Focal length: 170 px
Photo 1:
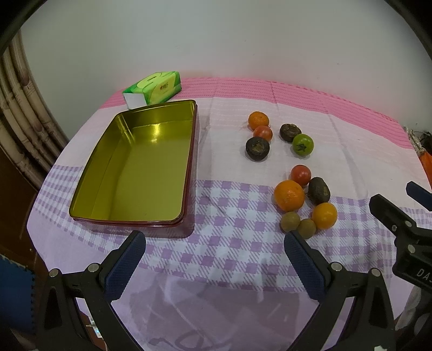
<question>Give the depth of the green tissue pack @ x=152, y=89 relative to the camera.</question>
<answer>326 millimetres.</answer>
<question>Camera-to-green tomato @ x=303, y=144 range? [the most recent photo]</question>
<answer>233 millimetres.</answer>
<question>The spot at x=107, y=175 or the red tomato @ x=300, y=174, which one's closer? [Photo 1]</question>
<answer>The red tomato @ x=300, y=174.</answer>
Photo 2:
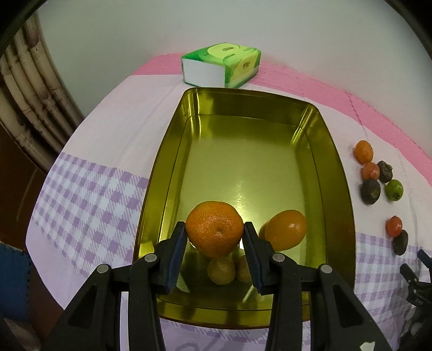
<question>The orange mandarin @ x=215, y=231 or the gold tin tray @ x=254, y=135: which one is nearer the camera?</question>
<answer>The orange mandarin.</answer>
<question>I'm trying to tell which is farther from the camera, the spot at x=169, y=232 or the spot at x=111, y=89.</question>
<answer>The spot at x=111, y=89.</answer>
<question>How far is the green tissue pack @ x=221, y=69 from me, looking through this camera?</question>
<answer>210 millimetres.</answer>
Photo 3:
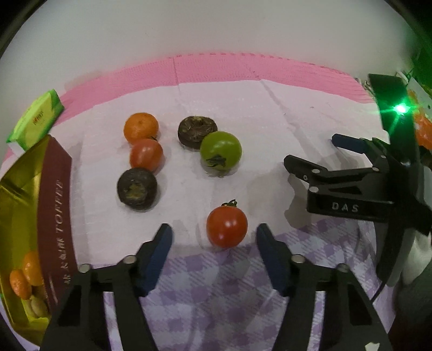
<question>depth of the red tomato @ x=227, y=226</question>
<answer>111 millimetres.</answer>
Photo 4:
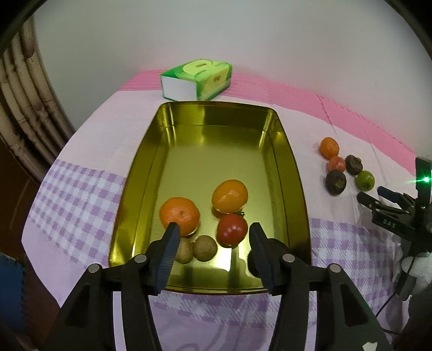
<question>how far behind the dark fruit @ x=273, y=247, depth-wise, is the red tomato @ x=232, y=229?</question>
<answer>67 millimetres.</answer>
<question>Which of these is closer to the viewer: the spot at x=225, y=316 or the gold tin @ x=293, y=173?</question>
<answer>The spot at x=225, y=316.</answer>
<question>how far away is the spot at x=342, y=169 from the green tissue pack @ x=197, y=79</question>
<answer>284 millimetres.</answer>
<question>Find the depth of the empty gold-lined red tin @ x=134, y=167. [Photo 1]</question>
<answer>259 millimetres.</answer>
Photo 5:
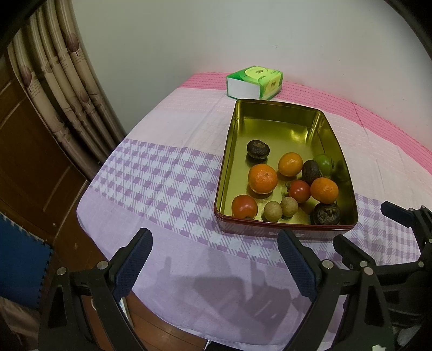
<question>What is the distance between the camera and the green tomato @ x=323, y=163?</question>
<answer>208 millimetres.</answer>
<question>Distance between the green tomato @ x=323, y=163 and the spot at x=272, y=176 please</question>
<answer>90 millimetres.</answer>
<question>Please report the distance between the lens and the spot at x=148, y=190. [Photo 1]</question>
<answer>233 millimetres.</answer>
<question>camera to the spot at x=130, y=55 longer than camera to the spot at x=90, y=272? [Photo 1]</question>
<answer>Yes.</answer>
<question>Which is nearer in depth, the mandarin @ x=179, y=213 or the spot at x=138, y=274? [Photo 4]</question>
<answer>The spot at x=138, y=274.</answer>
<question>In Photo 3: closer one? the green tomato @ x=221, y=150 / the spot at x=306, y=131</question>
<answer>The green tomato @ x=221, y=150.</answer>
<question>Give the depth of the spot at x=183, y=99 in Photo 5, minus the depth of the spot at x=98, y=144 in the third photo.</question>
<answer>231 millimetres.</answer>
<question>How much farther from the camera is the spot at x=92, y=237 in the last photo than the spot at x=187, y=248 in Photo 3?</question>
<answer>88 millimetres.</answer>
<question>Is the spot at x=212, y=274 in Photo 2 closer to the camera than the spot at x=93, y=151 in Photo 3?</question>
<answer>Yes.</answer>
